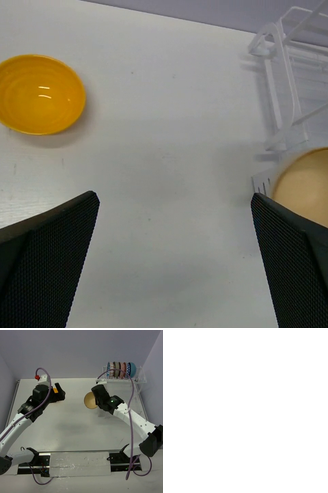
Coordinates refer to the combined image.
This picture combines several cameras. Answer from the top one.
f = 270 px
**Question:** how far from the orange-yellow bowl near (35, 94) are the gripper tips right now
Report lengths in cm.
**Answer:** 35.7

